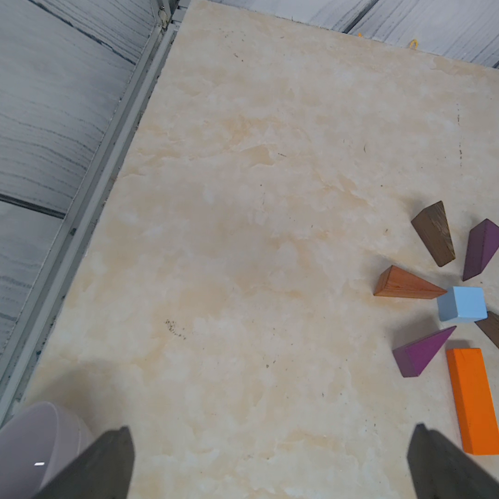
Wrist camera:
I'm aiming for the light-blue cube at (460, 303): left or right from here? Right.
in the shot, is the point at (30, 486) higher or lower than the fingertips Lower.
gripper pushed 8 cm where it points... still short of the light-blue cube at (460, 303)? Yes.
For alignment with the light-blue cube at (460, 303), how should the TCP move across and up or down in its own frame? 19.3 cm to the right / 8.1 cm down.
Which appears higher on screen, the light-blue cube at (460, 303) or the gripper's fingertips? The light-blue cube at (460, 303).
